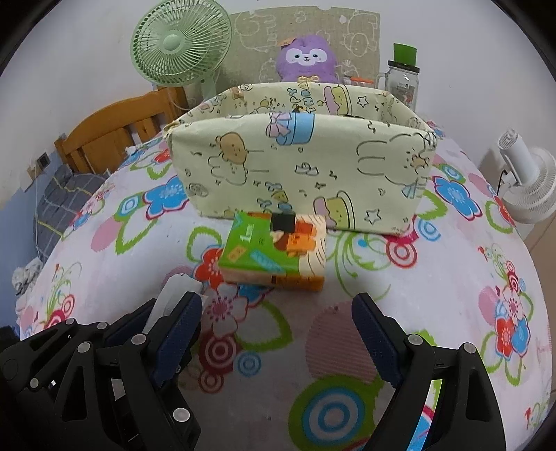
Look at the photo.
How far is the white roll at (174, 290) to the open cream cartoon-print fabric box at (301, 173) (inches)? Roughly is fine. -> 4 in
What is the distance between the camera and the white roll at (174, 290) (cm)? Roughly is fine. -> 12 cm
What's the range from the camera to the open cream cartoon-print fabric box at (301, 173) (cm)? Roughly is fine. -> 14 cm
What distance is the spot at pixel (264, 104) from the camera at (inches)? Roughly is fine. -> 9 in
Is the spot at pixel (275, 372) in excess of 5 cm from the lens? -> Yep
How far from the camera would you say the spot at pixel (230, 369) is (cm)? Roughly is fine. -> 12 cm
